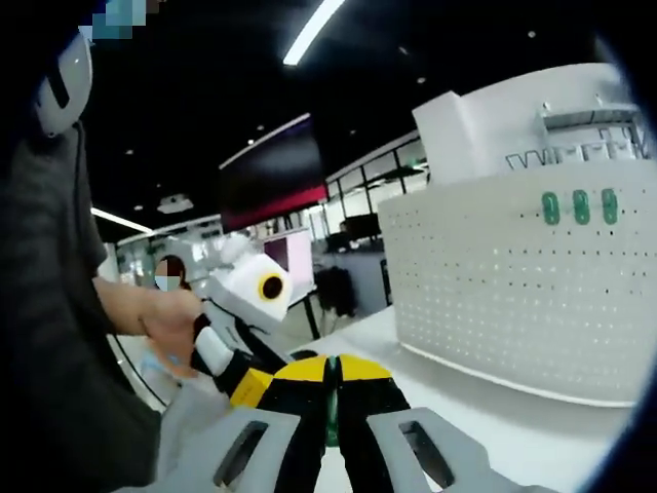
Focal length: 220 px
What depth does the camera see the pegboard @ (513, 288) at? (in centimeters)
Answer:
About 24cm.
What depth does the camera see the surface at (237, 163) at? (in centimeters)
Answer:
About 84cm.
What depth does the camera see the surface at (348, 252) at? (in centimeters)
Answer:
About 287cm.
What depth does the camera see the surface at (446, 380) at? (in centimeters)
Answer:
About 34cm.
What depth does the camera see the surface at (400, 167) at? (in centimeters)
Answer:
About 375cm.
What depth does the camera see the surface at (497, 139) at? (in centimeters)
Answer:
About 177cm.
